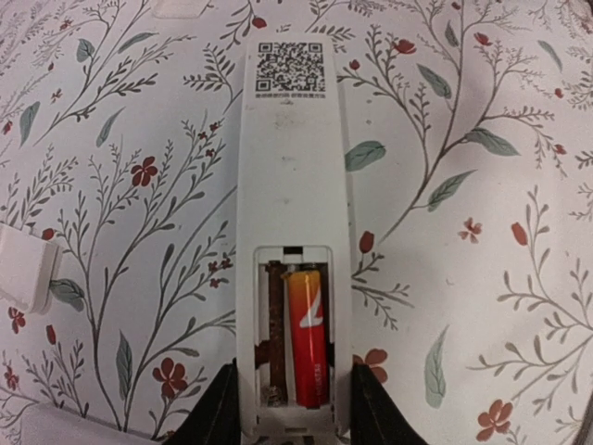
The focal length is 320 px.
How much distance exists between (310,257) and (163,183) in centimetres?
7.4

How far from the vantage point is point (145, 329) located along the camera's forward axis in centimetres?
11.1

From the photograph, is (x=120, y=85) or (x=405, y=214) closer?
(x=405, y=214)

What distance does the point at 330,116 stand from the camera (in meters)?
0.10

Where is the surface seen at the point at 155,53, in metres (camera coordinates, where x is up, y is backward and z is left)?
(0.094, -0.151, 0.079)

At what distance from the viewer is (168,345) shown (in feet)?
0.36

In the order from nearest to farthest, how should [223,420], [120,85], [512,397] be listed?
[223,420] → [512,397] → [120,85]

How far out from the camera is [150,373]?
0.11 metres

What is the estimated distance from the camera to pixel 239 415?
0.279 ft

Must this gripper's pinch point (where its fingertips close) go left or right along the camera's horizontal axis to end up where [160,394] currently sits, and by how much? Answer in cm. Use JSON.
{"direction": "left", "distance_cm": 5.3}

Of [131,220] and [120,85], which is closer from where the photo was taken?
[131,220]

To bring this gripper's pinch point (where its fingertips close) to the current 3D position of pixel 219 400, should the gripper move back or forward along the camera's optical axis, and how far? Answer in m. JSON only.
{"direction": "back", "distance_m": 0.023}

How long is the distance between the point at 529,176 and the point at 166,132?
0.563 ft

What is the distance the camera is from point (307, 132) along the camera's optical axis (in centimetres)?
10.3

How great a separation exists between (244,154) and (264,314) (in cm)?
5.2

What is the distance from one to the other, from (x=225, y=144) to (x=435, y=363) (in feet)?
0.40

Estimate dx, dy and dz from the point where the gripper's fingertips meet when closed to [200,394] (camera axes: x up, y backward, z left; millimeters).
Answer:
(-15, -10, 36)

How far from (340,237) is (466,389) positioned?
80 millimetres

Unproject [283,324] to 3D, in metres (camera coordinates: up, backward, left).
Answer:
(-0.033, -0.095, 0.003)

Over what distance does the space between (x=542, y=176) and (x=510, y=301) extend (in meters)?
0.06

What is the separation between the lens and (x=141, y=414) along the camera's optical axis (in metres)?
0.10

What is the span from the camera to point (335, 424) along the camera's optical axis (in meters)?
0.08

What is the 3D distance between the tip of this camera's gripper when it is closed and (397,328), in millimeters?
41

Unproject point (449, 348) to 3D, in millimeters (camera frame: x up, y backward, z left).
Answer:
(-49, -103, -59)

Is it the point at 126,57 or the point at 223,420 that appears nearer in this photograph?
the point at 223,420

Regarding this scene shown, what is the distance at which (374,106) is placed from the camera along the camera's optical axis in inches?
5.21

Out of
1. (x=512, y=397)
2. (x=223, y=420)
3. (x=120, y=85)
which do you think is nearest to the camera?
(x=223, y=420)
